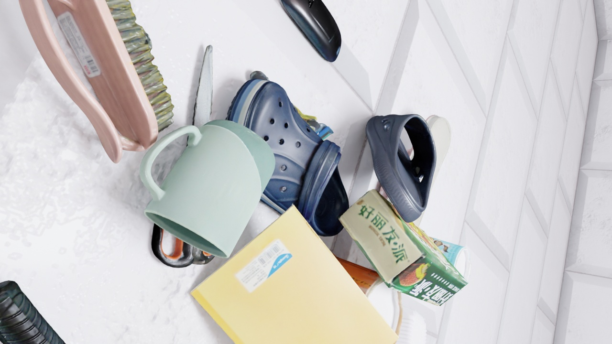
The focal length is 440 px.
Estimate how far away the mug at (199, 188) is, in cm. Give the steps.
Opposite edges: (237, 123), (176, 237)
Actual size ≈ 11.7 cm
Size in the image = √((237 - 176)² + (237 - 123)²) = 129 px
Distance from the camera = focal length · actual size / size in the image = 440 · 11.7 / 129 = 39.9 cm
